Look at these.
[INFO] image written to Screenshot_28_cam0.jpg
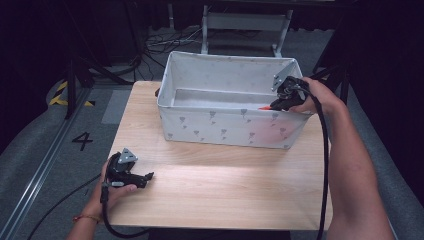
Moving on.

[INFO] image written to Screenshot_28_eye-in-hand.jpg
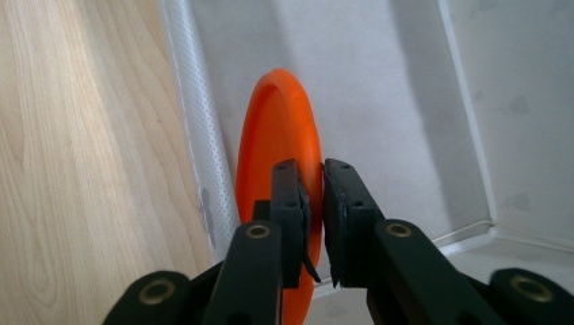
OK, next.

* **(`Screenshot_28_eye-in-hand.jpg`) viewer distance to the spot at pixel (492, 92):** 289mm
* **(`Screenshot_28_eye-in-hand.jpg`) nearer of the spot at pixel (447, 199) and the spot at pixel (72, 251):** the spot at pixel (72, 251)
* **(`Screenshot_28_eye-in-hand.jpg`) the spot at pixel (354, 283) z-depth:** 81mm
